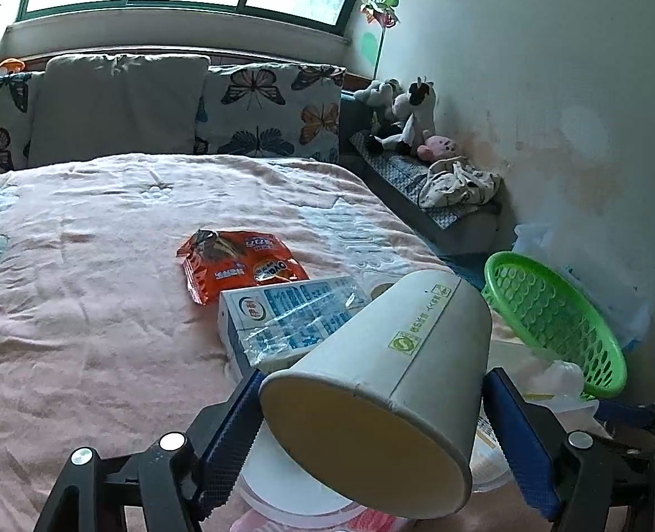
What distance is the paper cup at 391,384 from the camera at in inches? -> 2.9
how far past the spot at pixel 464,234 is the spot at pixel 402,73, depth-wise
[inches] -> 15.0
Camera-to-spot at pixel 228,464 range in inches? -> 2.9
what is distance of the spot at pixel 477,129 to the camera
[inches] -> 46.3
